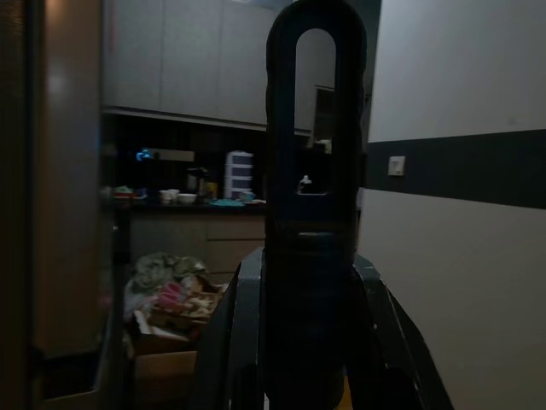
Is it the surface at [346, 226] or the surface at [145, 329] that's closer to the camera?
The surface at [346, 226]
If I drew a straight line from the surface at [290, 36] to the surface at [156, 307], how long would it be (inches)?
Approximately 51.8 inches
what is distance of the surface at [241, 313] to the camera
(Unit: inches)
Approximately 2.9 inches
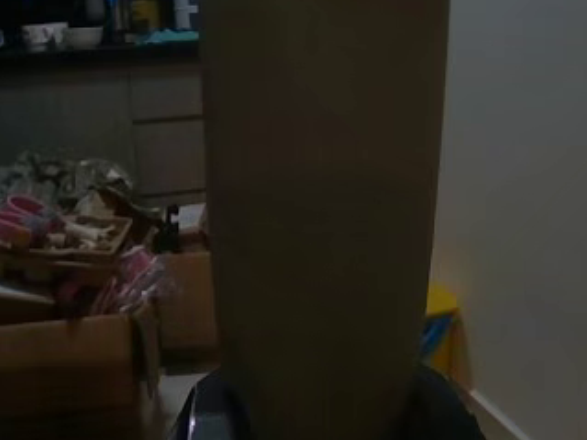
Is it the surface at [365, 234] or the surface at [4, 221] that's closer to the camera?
The surface at [365, 234]
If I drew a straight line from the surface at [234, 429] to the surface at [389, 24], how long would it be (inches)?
Approximately 1.8 inches
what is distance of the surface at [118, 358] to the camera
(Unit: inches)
Approximately 45.4 inches
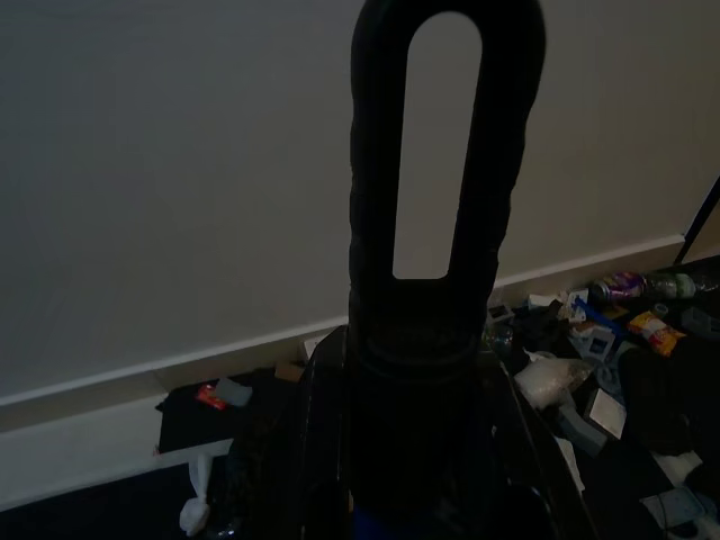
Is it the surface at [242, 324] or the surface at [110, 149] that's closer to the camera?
The surface at [110, 149]
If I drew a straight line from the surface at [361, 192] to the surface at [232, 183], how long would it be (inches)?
Approximately 21.9 inches
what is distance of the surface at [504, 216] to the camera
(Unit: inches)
Approximately 2.6 inches
